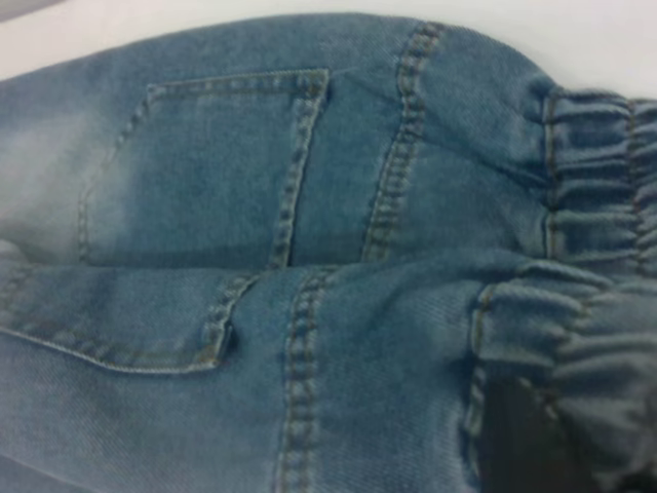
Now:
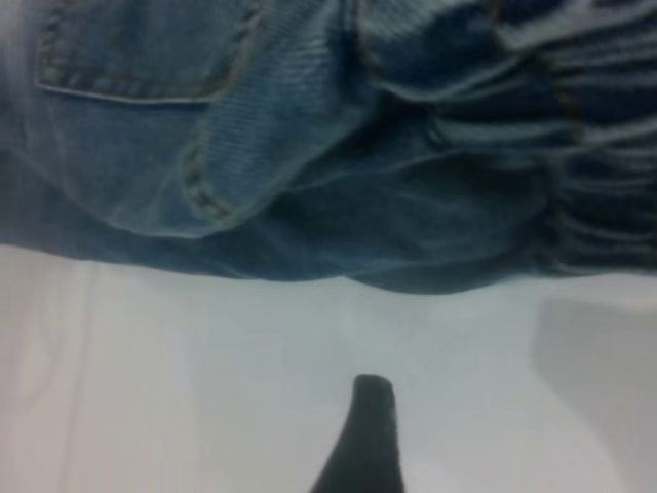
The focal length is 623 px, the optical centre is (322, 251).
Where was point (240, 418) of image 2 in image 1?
out of view
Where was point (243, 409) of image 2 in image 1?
out of view
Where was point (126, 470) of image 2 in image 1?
out of view
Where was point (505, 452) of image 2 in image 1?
out of view
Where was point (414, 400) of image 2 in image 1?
out of view
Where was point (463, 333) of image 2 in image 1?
out of view
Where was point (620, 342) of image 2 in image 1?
out of view
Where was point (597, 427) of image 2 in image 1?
out of view
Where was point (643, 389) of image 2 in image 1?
out of view
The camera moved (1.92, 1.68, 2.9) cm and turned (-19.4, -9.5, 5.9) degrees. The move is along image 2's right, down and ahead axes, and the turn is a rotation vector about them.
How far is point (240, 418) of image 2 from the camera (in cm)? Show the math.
Same point in image 1: out of view, so can't triangulate
Depth by eye: about 27.5 cm
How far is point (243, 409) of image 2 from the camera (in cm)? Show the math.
Same point in image 1: out of view, so can't triangulate
Depth by eye: about 27.3 cm
